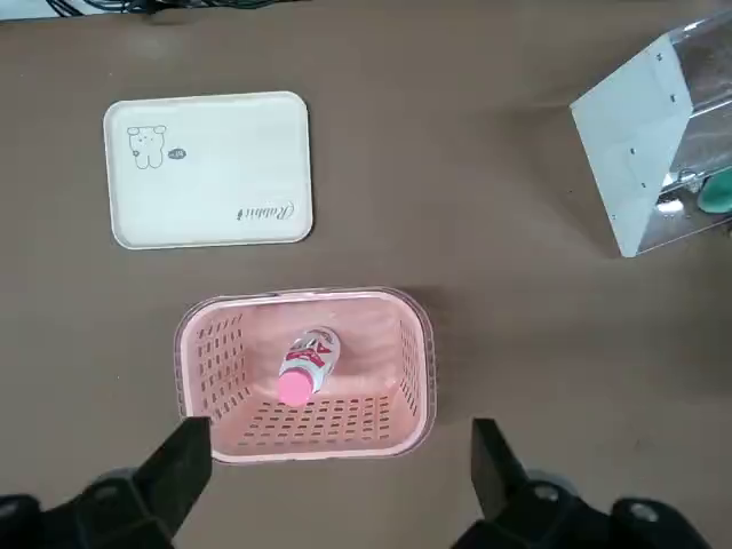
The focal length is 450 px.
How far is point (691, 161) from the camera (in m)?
0.507
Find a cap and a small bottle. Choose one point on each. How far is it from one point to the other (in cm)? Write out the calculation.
Cap: at (295, 382), depth ≈ 47.6 cm
Small bottle: at (309, 363), depth ≈ 50.6 cm
Gap across the image ≈ 1.9 cm
Depth gap = 50.6 - 47.6 = 3.0 cm
Straight-line distance = √(gap across the image² + depth gap²) = √(1.9² + 3.0²) = 3.6 cm
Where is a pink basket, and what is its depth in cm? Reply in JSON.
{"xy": [372, 411], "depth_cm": 61.9}
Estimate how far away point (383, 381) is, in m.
0.672
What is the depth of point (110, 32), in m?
0.660
